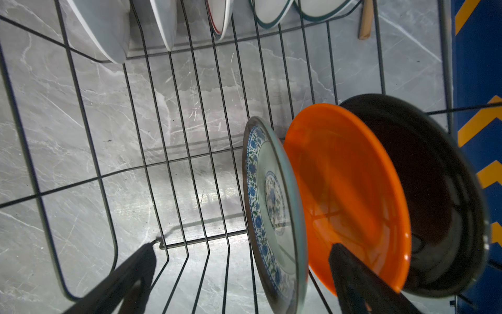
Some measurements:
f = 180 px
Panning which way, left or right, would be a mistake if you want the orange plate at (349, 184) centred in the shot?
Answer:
left
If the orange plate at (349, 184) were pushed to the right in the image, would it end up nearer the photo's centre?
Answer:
no
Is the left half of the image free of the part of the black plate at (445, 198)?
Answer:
yes
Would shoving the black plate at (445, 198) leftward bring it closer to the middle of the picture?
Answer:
yes
